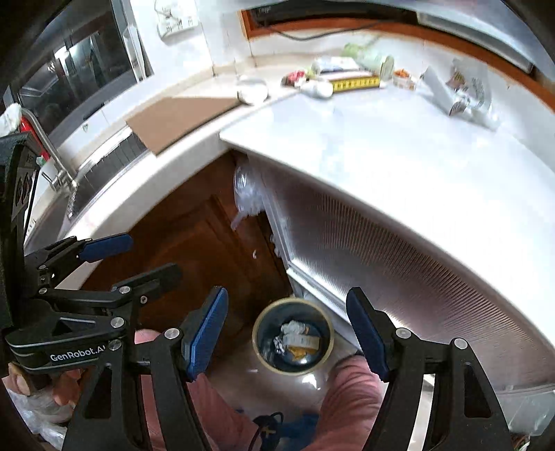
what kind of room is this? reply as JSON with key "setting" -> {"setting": "kitchen"}
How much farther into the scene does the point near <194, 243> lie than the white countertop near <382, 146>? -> around 17.1 centimeters
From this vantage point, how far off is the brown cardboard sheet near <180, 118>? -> around 32.0 centimeters
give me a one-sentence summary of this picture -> A black and blue gripper points into a kitchen corner with pale counters, assorted items along the back, and a round bin with some trash on the floor below.
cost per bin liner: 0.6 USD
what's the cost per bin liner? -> 0.6 USD
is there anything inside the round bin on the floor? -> Yes, some trash
